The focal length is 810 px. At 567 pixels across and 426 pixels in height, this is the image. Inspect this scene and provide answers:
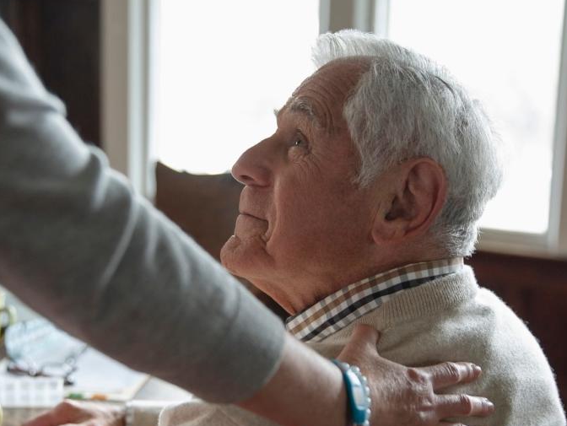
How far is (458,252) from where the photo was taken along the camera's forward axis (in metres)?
1.09

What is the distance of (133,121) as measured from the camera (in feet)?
12.9

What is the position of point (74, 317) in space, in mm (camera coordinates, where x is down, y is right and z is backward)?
(79, -157, -600)

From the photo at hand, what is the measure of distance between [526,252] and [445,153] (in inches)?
86.1

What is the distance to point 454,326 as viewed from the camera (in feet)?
3.20

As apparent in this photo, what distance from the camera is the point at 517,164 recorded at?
3.24 m

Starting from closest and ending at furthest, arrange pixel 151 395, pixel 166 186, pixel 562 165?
pixel 151 395
pixel 166 186
pixel 562 165

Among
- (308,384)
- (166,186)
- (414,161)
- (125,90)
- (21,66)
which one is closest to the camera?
(21,66)

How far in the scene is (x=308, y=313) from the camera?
108cm

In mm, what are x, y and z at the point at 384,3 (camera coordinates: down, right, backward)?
(-863, 415, -3364)

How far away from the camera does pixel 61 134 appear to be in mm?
591

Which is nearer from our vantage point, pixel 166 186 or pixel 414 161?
pixel 414 161

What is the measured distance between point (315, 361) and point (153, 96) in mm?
3324

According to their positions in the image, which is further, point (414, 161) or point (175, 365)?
point (414, 161)

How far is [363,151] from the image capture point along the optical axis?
1061mm

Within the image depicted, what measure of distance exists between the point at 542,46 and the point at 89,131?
2179mm

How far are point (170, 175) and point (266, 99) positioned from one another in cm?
152

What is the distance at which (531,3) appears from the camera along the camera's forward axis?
3125 mm

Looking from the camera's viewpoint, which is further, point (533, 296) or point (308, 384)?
point (533, 296)

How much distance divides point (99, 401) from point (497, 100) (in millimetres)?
2281

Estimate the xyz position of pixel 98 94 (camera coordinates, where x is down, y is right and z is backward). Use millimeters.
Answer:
(-589, -916, -3970)

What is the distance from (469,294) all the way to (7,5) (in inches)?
136

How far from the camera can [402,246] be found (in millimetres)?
1061
